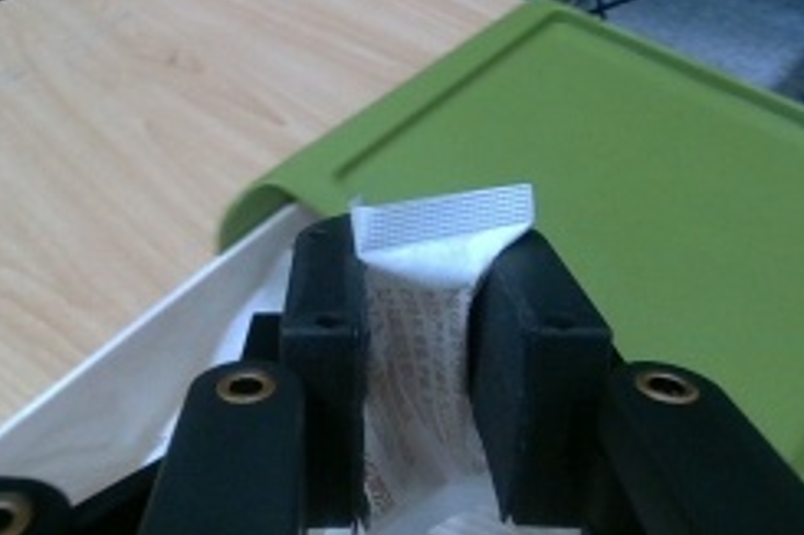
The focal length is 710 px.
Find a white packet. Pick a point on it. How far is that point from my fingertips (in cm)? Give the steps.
Where the fingertips would meet: at (399, 300), depth ≈ 11.2 cm
White packet: at (428, 241), depth ≈ 9.1 cm
Ahead = object depth − fingertip depth = 9.1 − 11.2 = -2.1 cm
Right of the fingertips ≈ 0.2 cm
Down from the fingertips ≈ -0.9 cm
Straight-line distance = √(ahead² + right² + down²) = √((-2.1)² + 0.2² + (-0.9)²) = 2.3 cm
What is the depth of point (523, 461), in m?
0.080
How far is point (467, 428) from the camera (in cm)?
9.6
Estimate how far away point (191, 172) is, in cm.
36.1
